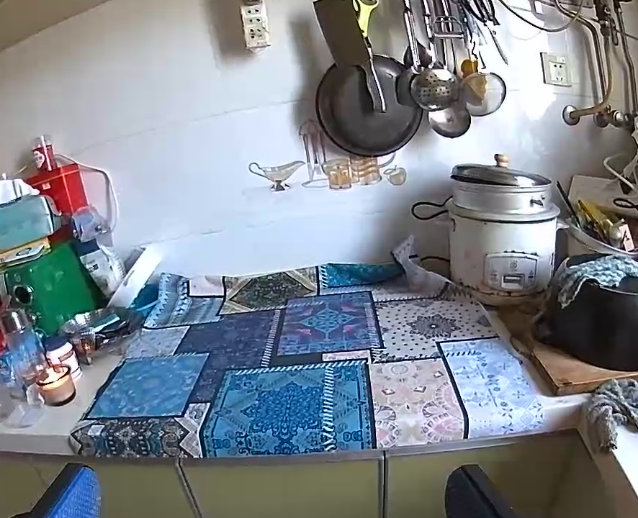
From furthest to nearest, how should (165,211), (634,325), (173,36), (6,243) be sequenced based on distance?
(165,211) > (173,36) > (6,243) > (634,325)

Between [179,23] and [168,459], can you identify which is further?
[179,23]

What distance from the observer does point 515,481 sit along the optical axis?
0.599 metres

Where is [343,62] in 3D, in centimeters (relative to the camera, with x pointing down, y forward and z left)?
(-41.6, 86.4, -6.0)

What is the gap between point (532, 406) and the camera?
55.8cm

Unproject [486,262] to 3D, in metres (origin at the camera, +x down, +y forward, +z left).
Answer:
(-0.003, 0.828, -0.329)

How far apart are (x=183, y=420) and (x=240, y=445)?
105mm

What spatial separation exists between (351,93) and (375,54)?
10.9 centimetres

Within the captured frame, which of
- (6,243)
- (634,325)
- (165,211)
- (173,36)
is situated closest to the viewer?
(634,325)

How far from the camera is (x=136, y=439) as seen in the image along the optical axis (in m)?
0.577

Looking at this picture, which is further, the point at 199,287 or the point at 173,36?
the point at 199,287

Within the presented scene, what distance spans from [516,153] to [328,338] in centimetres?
64.8

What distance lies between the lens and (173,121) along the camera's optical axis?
0.972 meters

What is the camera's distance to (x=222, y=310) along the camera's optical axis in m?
0.996

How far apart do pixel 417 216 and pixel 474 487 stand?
979 mm

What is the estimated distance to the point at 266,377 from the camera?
0.706m

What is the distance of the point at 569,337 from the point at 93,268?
3.156ft

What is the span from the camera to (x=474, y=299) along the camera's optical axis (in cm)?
87.7

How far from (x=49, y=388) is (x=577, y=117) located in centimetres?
130.8

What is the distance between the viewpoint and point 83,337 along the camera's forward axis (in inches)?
31.13

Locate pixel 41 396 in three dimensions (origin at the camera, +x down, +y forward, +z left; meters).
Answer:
(0.237, 0.671, 0.514)

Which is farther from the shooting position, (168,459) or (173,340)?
(173,340)

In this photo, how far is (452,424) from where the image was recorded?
1.816 feet
